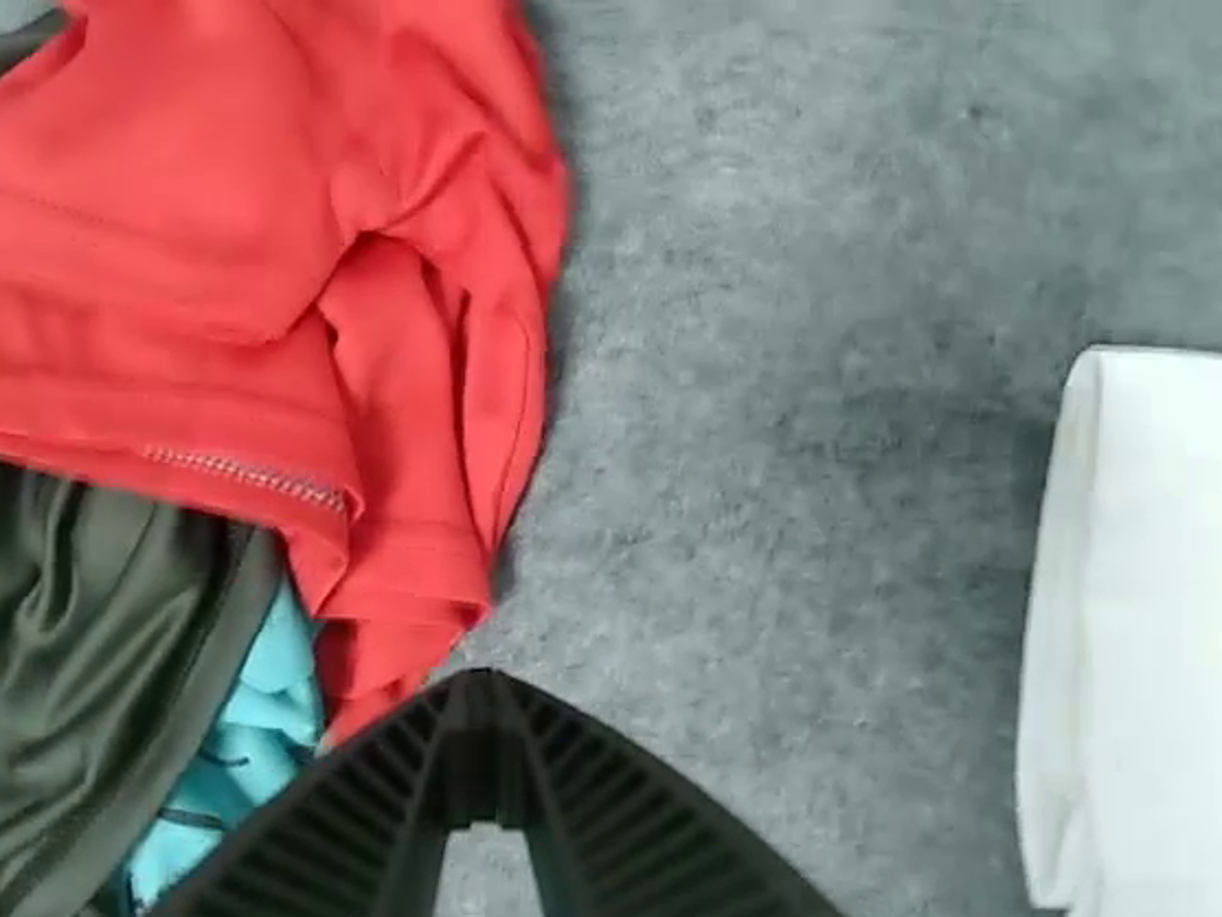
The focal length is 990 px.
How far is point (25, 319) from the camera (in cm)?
23.5
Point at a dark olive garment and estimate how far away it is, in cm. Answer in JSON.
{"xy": [55, 630], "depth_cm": 24.2}
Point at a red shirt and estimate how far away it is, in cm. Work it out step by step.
Position in the image: (251, 235)
Endpoints: (10, 73), (535, 447)
Size in the image = √((535 - 10)² + (447 - 73)²) = 645 px
True size ≈ 15.7 cm
Distance from the camera = focal length · true size / size in the image = 990 · 15.7 / 645 = 24.1 cm
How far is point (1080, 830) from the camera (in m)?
0.255
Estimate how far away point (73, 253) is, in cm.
23.3
